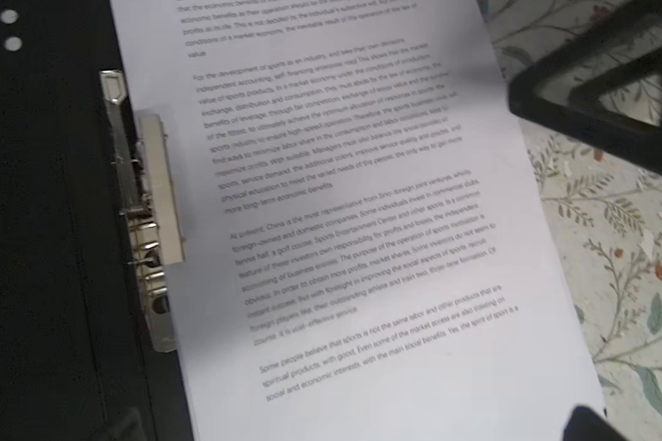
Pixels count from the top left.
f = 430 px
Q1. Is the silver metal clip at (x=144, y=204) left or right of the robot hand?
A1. left

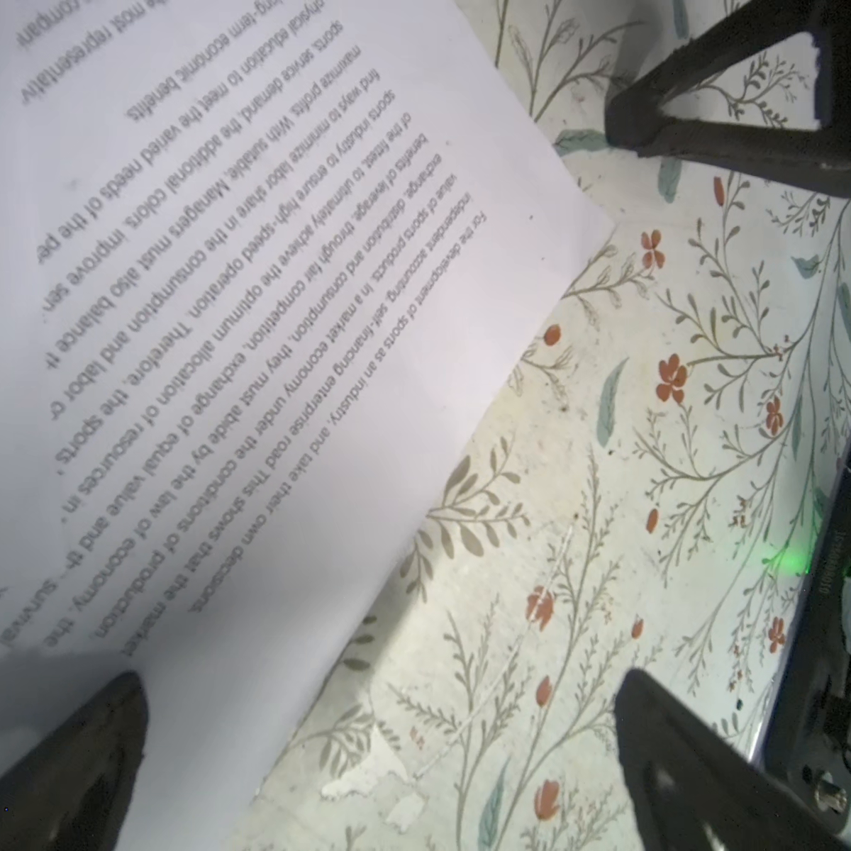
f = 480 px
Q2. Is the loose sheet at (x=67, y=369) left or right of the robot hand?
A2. left

